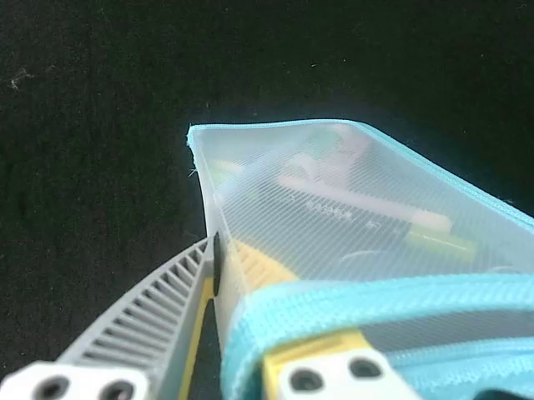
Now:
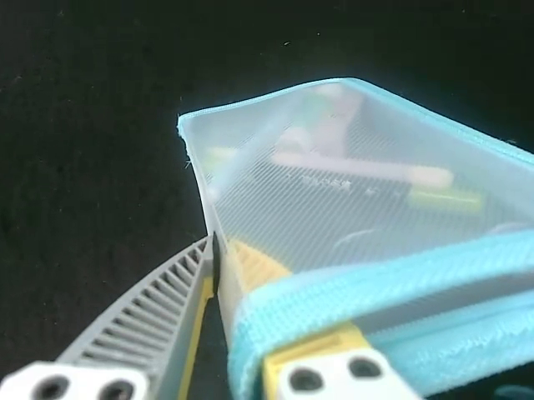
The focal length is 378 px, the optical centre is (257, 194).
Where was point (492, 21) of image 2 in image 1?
[508, 69]
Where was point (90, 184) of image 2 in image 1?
[110, 177]
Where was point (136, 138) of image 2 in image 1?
[159, 139]
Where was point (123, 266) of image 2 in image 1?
[133, 260]
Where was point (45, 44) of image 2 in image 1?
[82, 38]
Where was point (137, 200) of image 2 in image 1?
[153, 198]
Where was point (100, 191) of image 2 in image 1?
[119, 185]
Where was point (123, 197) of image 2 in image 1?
[141, 193]
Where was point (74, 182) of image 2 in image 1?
[94, 174]
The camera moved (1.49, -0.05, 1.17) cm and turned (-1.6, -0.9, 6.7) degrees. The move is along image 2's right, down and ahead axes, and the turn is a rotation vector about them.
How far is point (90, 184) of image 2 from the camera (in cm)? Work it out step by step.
Same point in image 1: (110, 177)
Lens distortion: small
Corrected for the turn = (110, 177) rotated by (1.6, 0.9, -6.7) degrees = (115, 183)
Shift in x = 115 - 90 = 25 px
Pixels from centre = 115 - 257 = -142 px
Depth = (focal length * move right - pixels from centre * move ahead) / shift = (378 * 1.49 - (-142) * 1.17) / 25 = (563.22 - (-166.14)) / 25 = 729.36 / 25 = 29.2 cm
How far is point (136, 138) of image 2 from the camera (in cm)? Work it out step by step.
Same point in image 1: (159, 139)
Lens distortion: small
Corrected for the turn = (159, 139) rotated by (1.6, 0.9, -6.7) degrees = (159, 140)
Shift in x = 159 - 136 = 23 px
Pixels from centre = 159 - 257 = -98 px
Depth = (focal length * move right - pixels from centre * move ahead) / shift = (378 * 1.49 - (-98) * 1.17) / 23 = (563.22 - (-114.66)) / 23 = 677.88 / 23 = 29.5 cm
